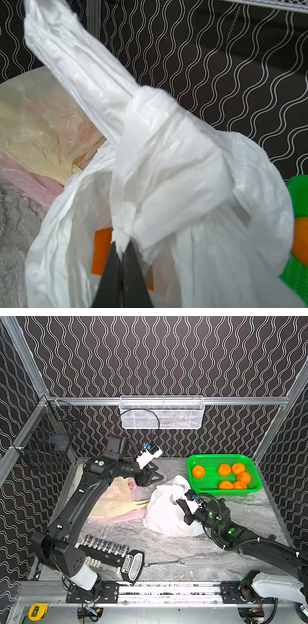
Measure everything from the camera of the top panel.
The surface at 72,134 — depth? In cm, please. Approximately 39cm
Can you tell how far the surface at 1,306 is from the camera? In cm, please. Approximately 21cm
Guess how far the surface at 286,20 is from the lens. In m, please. Approximately 0.41m
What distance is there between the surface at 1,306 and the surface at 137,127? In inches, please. Approximately 11in
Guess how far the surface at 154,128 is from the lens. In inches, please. Approximately 3in
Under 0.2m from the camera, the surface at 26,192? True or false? False
